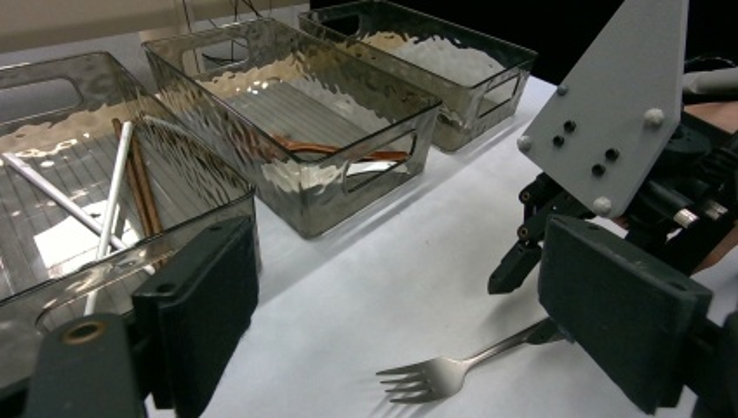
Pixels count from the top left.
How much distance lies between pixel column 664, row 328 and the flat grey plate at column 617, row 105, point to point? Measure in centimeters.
roughly 10.9 cm
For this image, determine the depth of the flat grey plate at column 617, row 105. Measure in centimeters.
Roughly 14.4 cm from the viewpoint.
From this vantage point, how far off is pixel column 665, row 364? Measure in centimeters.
Depth: 6.5 cm.
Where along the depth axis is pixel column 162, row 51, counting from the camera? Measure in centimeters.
Close to 37.7 cm.
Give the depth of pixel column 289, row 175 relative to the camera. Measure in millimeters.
About 265 mm from the camera.
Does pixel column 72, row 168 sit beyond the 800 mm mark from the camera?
Nope
